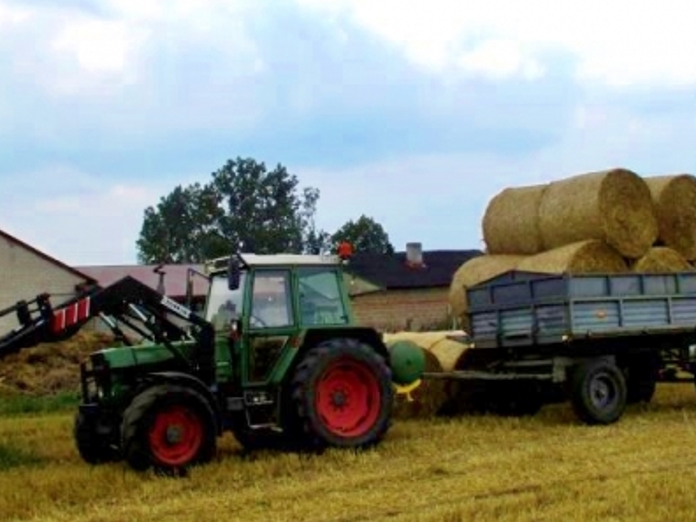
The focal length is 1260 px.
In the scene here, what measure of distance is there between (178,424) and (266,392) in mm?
1130

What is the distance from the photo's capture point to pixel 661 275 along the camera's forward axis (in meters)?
14.4

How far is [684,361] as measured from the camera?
1494cm

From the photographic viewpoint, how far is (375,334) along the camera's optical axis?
12.2 metres

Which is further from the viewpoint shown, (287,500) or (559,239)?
(559,239)

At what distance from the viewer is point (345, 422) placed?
11.9 metres

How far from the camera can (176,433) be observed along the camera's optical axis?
1065 centimetres

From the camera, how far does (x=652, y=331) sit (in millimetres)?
14200

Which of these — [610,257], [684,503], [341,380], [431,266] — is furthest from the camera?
[431,266]

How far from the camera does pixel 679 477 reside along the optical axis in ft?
29.9

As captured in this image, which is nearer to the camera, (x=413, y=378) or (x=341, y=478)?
(x=341, y=478)

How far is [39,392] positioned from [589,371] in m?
13.4

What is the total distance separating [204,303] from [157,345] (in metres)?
1.00

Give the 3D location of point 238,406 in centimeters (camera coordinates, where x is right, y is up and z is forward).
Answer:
(-98, -131, 1130)

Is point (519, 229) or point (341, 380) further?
point (519, 229)

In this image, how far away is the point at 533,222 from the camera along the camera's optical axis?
49.7 feet

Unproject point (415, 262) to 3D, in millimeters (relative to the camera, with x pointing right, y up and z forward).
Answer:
(2718, -69, 50484)

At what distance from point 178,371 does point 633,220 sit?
5.86 m

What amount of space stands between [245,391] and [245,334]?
510 millimetres

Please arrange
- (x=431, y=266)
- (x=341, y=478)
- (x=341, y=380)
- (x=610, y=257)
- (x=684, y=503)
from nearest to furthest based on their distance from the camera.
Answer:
(x=684, y=503) → (x=341, y=478) → (x=341, y=380) → (x=610, y=257) → (x=431, y=266)

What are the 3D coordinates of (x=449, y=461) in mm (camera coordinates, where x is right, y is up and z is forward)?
(871, -1726, 10893)

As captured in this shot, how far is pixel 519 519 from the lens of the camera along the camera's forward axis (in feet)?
25.7

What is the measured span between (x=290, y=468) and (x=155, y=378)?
1.42 meters
